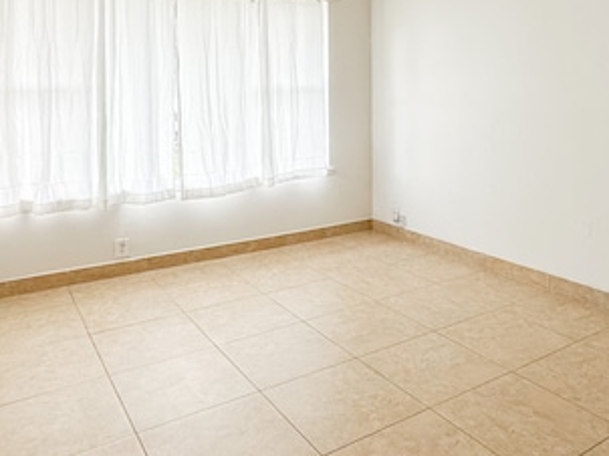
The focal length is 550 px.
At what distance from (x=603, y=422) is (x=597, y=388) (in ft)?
0.94

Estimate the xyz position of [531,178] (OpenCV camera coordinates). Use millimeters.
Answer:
(1570, -356, 3685)

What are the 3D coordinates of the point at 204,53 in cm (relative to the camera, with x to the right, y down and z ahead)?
(-75, -135, 412)

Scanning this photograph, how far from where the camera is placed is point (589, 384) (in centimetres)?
255

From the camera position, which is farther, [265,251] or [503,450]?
[265,251]

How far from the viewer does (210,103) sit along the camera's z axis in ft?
13.9

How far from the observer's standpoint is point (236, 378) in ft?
8.99

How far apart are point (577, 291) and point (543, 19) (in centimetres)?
178

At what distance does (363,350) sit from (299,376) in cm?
41

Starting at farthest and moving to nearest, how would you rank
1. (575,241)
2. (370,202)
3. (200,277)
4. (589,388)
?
(370,202)
(200,277)
(575,241)
(589,388)

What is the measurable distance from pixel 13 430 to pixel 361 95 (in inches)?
147

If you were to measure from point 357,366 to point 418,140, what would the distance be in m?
2.44

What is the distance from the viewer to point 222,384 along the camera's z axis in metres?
2.69

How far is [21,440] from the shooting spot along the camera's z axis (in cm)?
232

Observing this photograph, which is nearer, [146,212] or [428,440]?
[428,440]

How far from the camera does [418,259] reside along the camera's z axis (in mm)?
4455

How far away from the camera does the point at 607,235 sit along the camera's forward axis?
328 centimetres

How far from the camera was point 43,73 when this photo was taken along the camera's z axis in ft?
11.9

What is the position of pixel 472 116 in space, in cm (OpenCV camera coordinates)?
(129, -87, 405)

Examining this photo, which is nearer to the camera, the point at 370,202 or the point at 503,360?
the point at 503,360

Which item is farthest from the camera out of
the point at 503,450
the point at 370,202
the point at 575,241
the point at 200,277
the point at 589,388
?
the point at 370,202

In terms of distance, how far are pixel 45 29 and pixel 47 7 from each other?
0.48 ft

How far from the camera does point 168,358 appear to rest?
2.98 meters
